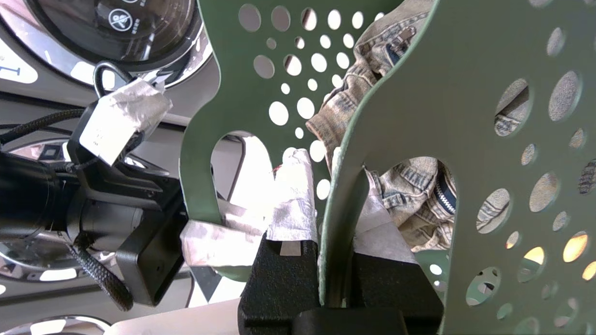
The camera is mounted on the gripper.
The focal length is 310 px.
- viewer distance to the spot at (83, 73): 0.78 m
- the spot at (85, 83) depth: 0.79 m
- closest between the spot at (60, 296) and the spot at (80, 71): The spot at (80, 71)
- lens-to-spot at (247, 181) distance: 1.29 m
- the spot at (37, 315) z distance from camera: 1.25 m
